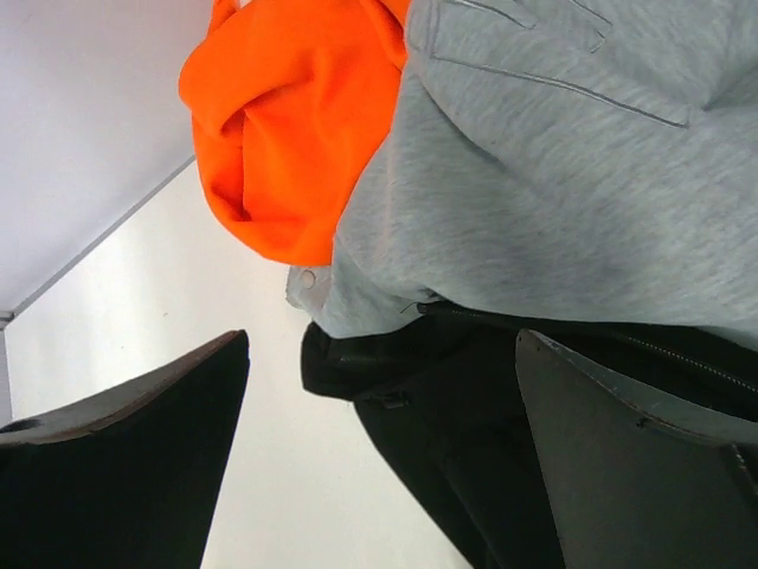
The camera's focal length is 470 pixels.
Question: How far away from the viewer does the black garment @ x=474, y=451 sit (cm)? Just the number.
Answer: 26.4

Question: if the hand moves 50 cm straight ahead, does it still fall short of the orange garment @ x=295, y=130
Yes or no?
Answer: no

Question: remaining fingertip advance to the grey garment @ x=533, y=178 (cm)? Just the number.
Answer: 6.5

Question: Would the tool's pointing direction hit within 4 cm of the grey garment @ x=533, y=178? Yes or no?
Answer: no

